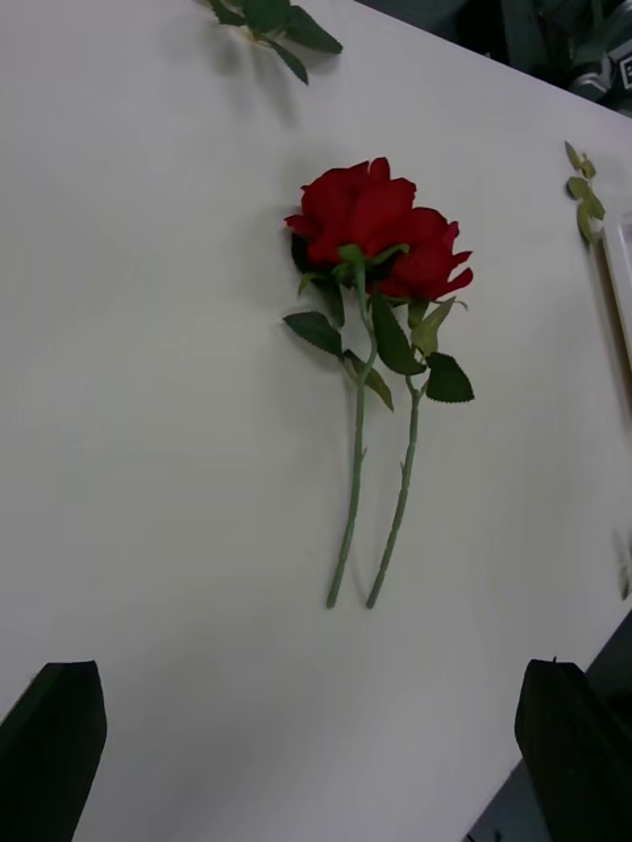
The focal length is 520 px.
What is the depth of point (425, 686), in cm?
41.7
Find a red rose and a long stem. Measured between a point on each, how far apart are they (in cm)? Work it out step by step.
Red rose: at (368, 205), depth ~ 33.2 cm
Long stem: at (407, 469), depth ~ 41.3 cm
Offset across the image ~ 18.2 cm
Depth offset = 41.3 - 33.2 = 8.1 cm
Distance = sqrt(offset across the image**2 + depth offset**2) = sqrt(18.2**2 + 8.1**2) = 19.9 cm
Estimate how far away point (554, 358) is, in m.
0.622
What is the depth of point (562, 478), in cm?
60.3
